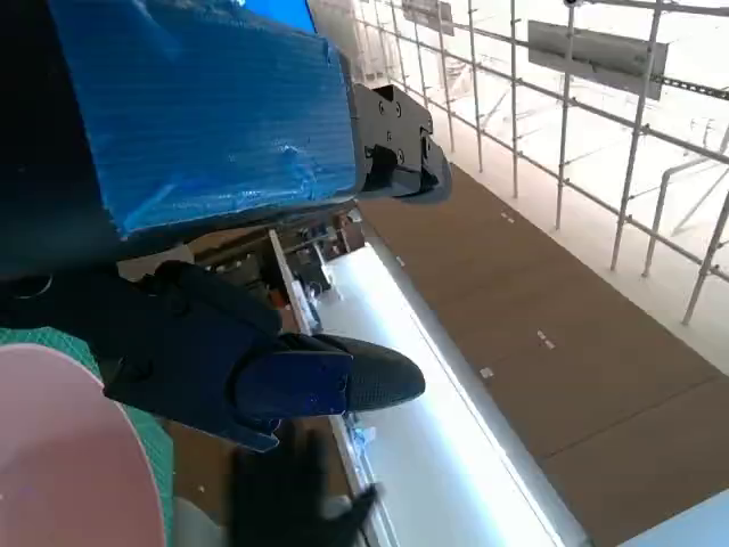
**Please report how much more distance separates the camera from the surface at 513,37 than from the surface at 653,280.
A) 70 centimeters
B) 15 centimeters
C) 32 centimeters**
A

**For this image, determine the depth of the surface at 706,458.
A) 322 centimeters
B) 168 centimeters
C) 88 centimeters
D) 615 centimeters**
B

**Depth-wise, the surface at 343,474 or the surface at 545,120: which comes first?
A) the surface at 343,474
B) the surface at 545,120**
A

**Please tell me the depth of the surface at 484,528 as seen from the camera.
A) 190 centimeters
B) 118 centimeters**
A

